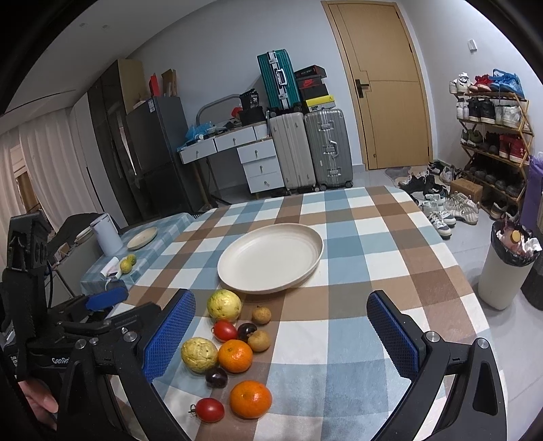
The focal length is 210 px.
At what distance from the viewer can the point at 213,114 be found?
202.1 centimetres

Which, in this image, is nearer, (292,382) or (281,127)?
(292,382)

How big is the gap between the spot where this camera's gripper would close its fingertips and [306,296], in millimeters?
180

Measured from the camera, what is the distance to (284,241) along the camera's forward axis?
16.94 inches

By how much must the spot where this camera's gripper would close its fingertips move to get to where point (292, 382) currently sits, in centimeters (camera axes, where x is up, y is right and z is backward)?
(-12.6, 1.1, -5.8)

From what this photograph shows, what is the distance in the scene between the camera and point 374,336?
0.691 feet

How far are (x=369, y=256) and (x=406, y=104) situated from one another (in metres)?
2.365

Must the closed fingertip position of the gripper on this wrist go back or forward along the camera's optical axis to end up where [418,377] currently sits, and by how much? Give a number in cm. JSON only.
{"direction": "back", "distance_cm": 8.5}

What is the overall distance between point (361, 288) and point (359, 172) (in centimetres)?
219.1

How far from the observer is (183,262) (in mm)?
464

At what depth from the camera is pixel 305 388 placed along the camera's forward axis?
0.177m

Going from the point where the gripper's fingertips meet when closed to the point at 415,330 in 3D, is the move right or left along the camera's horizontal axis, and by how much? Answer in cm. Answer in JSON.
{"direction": "right", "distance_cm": 5.5}

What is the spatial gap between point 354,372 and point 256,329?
13.5 cm

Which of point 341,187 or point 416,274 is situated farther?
point 341,187

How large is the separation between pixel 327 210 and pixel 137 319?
0.481 m

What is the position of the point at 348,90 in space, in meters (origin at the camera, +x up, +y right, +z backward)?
(1.532, 0.707, -1.742)

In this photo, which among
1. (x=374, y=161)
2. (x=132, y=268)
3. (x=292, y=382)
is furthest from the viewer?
(x=374, y=161)

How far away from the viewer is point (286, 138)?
1.683 m

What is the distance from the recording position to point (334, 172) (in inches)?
69.22

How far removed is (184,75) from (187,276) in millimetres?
2629

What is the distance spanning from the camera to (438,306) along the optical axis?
209mm

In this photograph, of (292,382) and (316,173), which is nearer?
(292,382)

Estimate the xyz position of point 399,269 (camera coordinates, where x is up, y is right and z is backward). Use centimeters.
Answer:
(-5.5, 18.7, -29.0)

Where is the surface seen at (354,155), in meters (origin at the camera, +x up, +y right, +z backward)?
(0.891, 0.827, -2.127)

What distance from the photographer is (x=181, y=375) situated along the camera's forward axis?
20.9 centimetres

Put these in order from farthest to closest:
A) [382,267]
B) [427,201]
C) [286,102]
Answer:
1. [286,102]
2. [427,201]
3. [382,267]

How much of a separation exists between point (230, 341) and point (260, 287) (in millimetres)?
124
